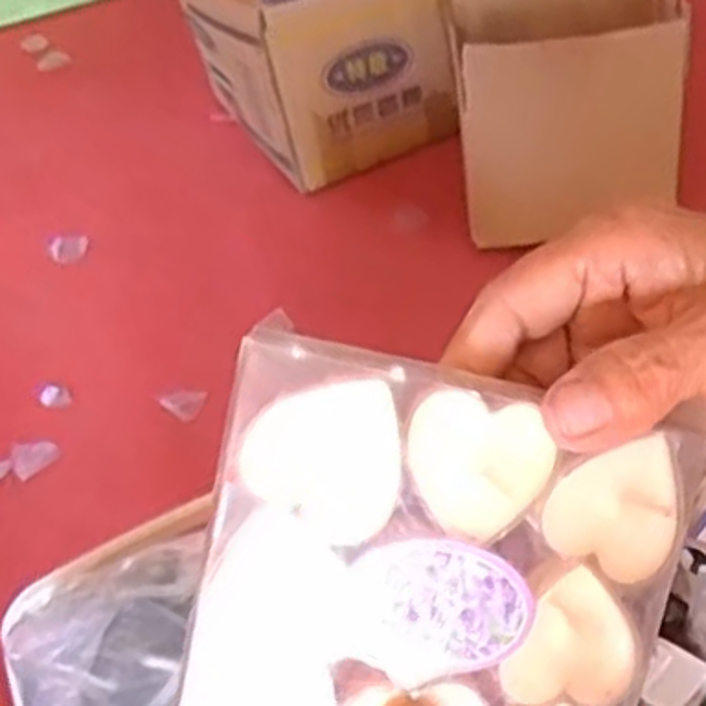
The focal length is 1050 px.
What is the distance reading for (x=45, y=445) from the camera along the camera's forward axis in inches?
44.16

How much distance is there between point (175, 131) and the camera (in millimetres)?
1493

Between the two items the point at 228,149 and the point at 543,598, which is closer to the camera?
the point at 543,598

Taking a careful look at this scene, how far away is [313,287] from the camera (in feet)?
3.964

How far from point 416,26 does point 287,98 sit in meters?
0.164

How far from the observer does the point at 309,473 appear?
25.1cm

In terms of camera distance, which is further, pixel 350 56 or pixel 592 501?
pixel 350 56

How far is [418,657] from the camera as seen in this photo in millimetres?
255

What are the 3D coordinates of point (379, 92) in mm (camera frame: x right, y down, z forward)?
(37, -296, 1285)

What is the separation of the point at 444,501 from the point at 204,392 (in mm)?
886

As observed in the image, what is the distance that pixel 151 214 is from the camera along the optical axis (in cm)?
137.5

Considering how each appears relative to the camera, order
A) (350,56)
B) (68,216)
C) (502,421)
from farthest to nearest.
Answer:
(68,216)
(350,56)
(502,421)

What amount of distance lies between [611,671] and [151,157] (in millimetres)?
1288

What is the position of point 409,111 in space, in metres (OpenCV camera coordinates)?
(0.073, -0.284, 1.317)

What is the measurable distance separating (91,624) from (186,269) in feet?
2.630

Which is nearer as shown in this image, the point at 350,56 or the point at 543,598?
the point at 543,598

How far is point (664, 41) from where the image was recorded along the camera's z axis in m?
1.019

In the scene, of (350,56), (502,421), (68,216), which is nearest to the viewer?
(502,421)

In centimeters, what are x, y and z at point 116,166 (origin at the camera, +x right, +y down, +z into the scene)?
(-29.7, -23.3, 147.2)

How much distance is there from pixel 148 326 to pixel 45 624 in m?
0.733

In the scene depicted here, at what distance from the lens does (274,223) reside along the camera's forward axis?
1.281 m

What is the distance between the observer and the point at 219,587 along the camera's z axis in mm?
250

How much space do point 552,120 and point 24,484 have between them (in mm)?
631
